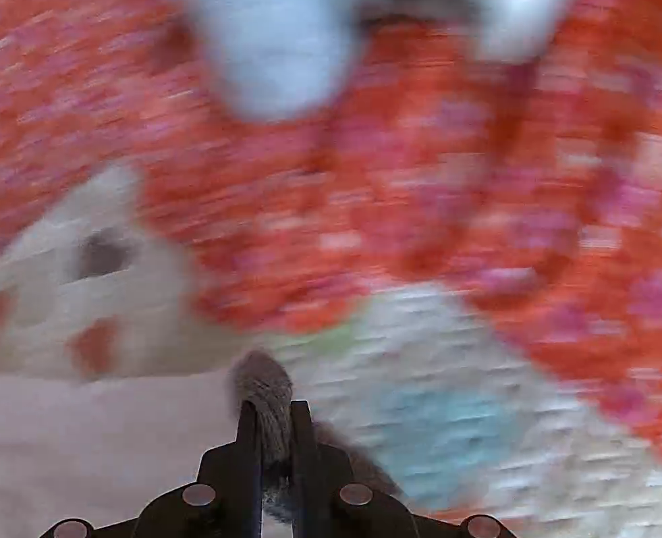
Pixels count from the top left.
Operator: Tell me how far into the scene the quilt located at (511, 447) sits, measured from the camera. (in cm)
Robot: 22.7 cm.
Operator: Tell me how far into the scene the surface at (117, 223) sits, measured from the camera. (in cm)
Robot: 43.7 cm.
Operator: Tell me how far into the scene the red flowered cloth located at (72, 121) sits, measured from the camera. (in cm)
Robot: 43.2 cm.
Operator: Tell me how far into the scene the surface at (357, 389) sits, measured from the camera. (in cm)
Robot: 27.8 cm.
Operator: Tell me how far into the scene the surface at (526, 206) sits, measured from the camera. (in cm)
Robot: 22.2 cm.
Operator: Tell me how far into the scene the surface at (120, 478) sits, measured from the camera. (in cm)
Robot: 25.2 cm.
